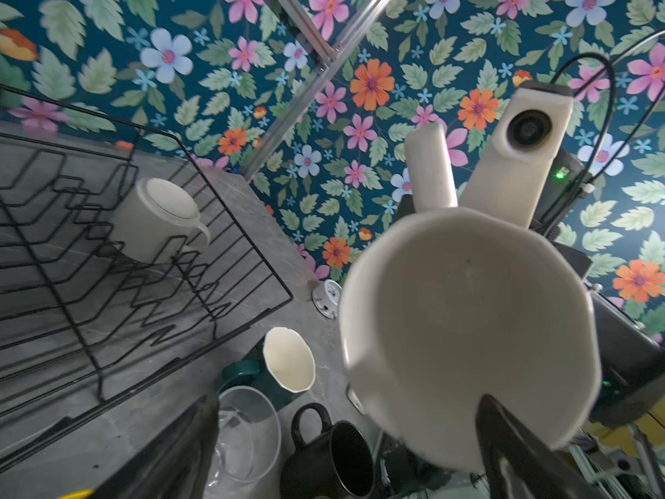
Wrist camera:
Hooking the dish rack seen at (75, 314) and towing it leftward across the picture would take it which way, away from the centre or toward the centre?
away from the centre
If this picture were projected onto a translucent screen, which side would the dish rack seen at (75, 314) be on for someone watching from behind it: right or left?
right
